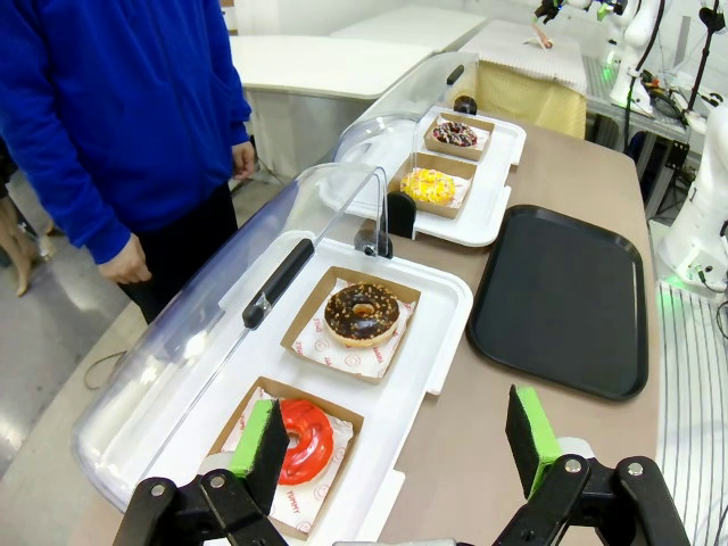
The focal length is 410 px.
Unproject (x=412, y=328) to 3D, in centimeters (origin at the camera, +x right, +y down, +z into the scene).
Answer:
(6.2, 6.3, 52.3)

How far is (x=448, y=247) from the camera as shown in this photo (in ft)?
2.08

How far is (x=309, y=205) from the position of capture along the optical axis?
0.40 m

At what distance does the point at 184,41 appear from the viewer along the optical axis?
22.64 inches

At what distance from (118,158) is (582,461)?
70.9 centimetres

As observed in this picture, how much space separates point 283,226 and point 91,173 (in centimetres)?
45.0

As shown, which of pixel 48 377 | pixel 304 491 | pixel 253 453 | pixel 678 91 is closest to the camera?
pixel 253 453

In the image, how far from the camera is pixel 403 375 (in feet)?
1.56

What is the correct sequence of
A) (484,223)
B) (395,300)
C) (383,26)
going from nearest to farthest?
1. (395,300)
2. (484,223)
3. (383,26)

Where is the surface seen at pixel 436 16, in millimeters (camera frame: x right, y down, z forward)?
(401, -1458, 1944)

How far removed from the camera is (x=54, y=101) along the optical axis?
0.44 metres

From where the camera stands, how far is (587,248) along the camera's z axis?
2.087 feet

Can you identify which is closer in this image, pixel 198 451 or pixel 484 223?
pixel 198 451

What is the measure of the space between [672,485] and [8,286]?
298.3 cm

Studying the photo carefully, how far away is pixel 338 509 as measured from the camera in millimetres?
368

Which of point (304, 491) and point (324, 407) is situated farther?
point (324, 407)

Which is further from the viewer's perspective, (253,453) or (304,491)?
(304,491)

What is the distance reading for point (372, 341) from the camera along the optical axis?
1.588ft

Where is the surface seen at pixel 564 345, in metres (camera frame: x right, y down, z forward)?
(0.269, 0.089, 0.505)

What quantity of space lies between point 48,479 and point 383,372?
155.5 cm

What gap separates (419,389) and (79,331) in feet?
6.01

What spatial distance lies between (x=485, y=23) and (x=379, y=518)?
2405 millimetres

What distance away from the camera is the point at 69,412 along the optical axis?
133.7 centimetres
